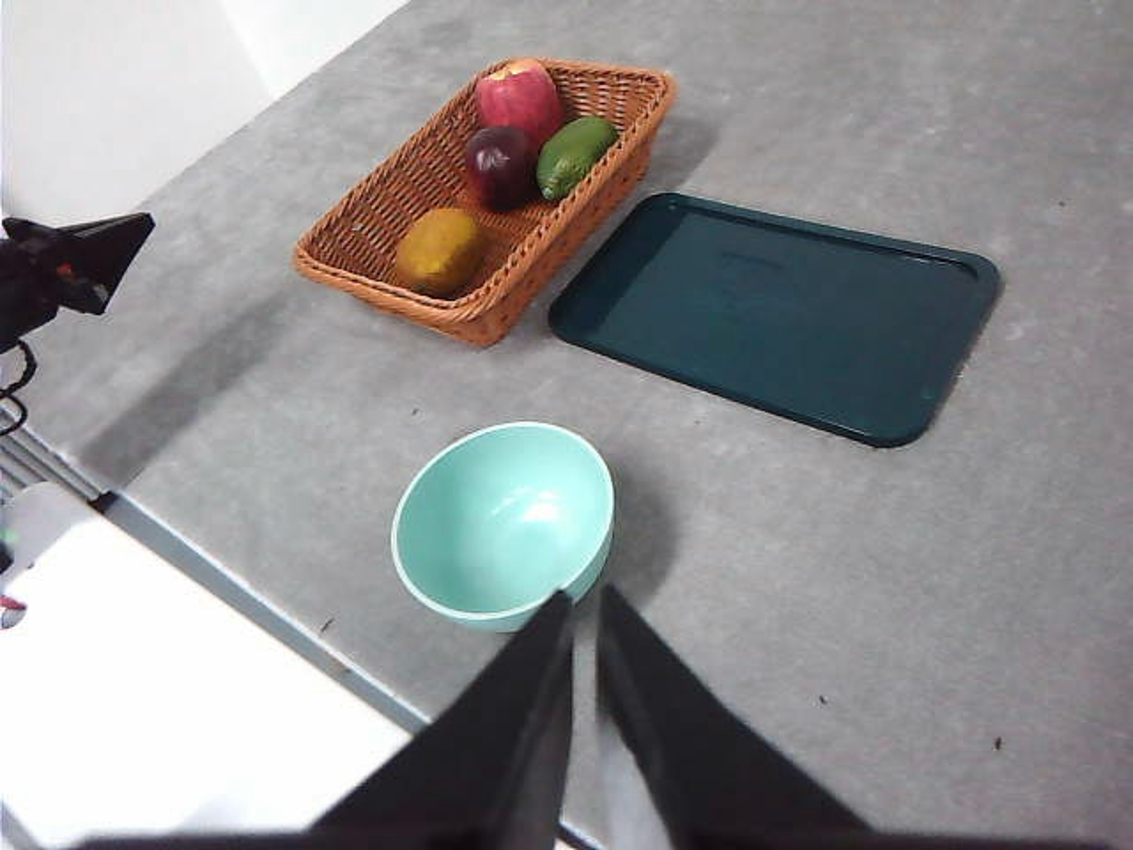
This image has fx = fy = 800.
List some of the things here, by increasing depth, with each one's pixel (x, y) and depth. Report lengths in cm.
1. mint green bowl: [505, 517], 45.6 cm
2. dark green tray: [863, 337], 50.0 cm
3. yellow mango: [443, 248], 56.9 cm
4. green avocado: [569, 154], 60.1 cm
5. brown wicker basket: [349, 248], 62.5 cm
6. red apple: [523, 94], 64.6 cm

